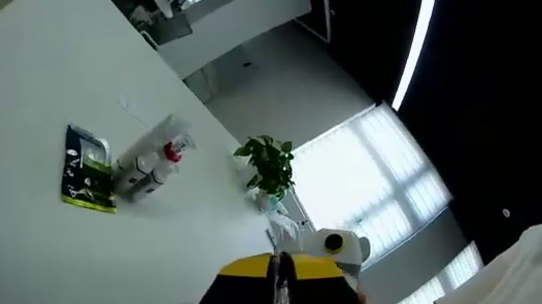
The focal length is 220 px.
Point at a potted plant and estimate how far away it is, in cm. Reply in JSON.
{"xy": [270, 157], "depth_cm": 117.9}
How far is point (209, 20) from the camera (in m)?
2.24
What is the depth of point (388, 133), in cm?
266.5
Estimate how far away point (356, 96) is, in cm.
289.9
